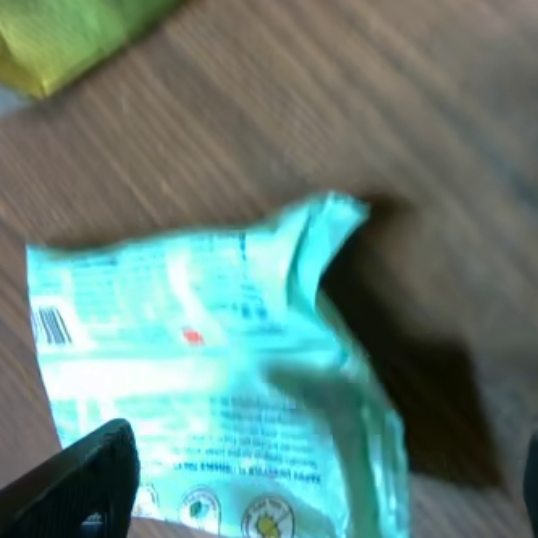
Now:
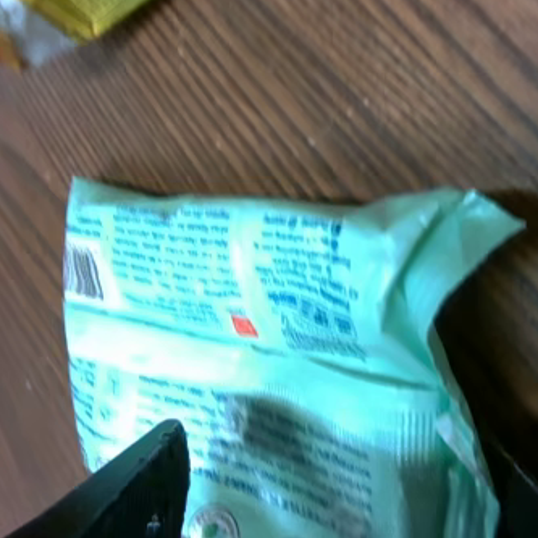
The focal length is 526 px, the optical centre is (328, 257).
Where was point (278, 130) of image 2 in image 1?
[215, 177]
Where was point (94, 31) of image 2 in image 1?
[44, 90]
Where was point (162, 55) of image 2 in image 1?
[107, 108]
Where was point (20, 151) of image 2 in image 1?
out of view
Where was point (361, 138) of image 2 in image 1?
[283, 186]
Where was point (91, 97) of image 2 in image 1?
[41, 141]
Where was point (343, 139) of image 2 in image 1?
[269, 187]
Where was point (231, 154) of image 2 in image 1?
[176, 195]
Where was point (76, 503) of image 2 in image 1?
on the gripper
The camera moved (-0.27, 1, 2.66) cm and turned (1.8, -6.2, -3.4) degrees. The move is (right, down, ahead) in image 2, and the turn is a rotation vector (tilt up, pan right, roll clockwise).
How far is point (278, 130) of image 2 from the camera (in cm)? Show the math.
Same point in image 1: (215, 177)
Lens distortion: small
With the camera's turn undone = (215, 177) rotated by (-1.8, 6.2, 3.4) degrees = (278, 190)
Disparity in y = 190 - 130 = 60 px
Pixels from centre = 190 - 257 = -67 px
Depth = (focal length * move down - pixels from centre * move ahead) / disparity = (526 * 1 - (-67) * 2.66) / 60 = (526 - (-178.22)) / 60 = 704.22 / 60 = 11.7 cm
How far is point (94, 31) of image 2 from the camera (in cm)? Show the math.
Same point in image 1: (44, 90)
Lens distortion: small
With the camera's turn undone = (44, 90) rotated by (-1.8, 6.2, 3.4) degrees = (125, 102)
Disparity in y = 102 - 31 = 71 px
Pixels from centre = 102 - 257 = -155 px
Depth = (focal length * move down - pixels from centre * move ahead) / disparity = (526 * 1 - (-155) * 2.66) / 71 = (526 - (-412.3)) / 71 = 938.3 / 71 = 13.2 cm
